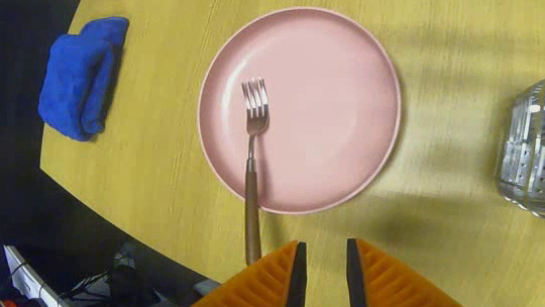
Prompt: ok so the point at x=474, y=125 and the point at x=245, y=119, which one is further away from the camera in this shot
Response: the point at x=245, y=119

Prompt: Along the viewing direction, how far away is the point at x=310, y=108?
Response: 11.9 in

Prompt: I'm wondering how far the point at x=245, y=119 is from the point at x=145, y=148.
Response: 6.4 in

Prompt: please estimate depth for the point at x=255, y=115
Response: 12.8 in

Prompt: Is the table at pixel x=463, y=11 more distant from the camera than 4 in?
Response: yes

